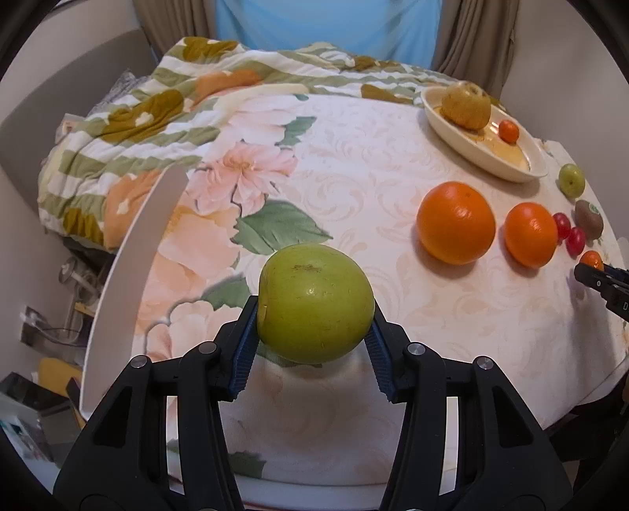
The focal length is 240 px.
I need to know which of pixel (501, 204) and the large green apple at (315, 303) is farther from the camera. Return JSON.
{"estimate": "pixel (501, 204)"}

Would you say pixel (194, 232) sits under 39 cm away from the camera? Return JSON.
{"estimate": true}

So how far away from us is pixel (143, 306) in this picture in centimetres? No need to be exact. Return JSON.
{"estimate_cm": 13}

